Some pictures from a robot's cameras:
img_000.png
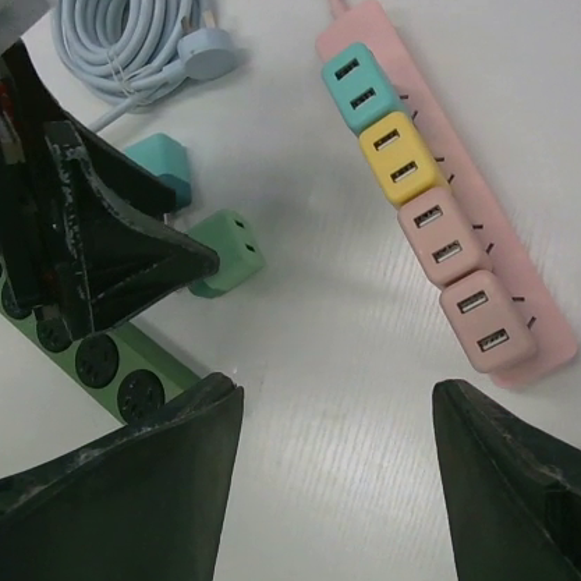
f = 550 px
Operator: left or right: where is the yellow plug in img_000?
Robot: right
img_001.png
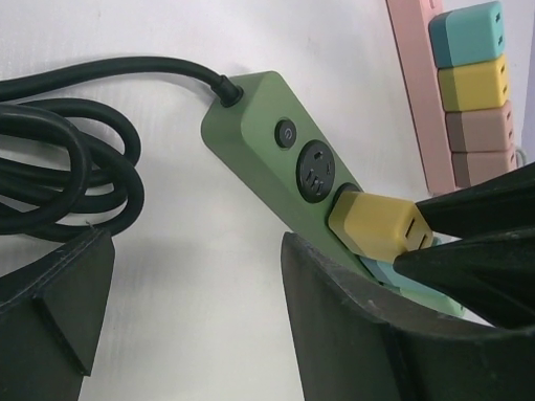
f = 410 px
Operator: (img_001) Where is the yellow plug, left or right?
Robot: right
